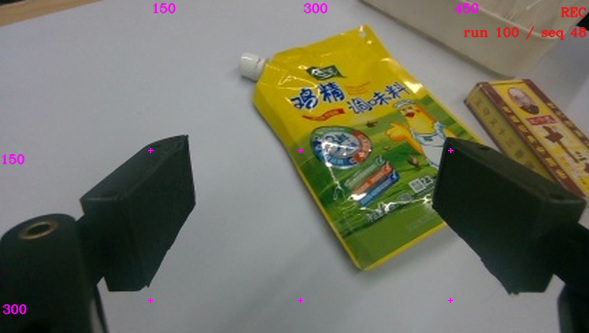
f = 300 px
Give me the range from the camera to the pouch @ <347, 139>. 212 millimetres
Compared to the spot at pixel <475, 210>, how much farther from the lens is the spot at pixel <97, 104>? 145 millimetres
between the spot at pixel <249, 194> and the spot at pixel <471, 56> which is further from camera the spot at pixel <471, 56>
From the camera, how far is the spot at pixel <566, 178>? 212 millimetres
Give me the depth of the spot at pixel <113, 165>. 199 millimetres
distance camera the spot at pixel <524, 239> 68 millimetres
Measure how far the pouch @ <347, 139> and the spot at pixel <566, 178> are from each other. 158 millimetres
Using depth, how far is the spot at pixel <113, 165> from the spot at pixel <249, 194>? 92 millimetres
